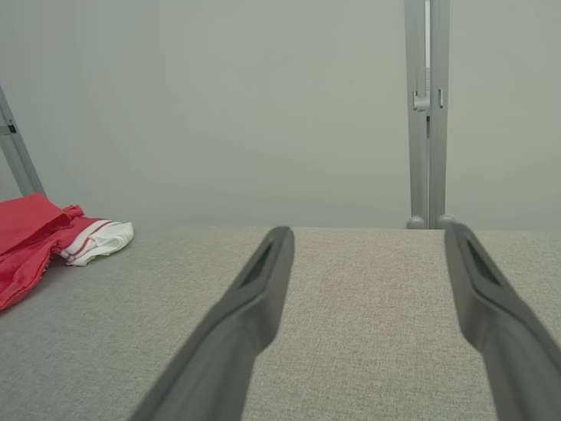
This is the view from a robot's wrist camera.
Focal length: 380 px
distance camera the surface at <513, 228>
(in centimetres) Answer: 72.6 centimetres
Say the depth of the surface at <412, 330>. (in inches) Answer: 11.6 inches
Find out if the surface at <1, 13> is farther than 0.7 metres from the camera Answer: yes
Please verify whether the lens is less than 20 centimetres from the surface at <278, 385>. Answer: no
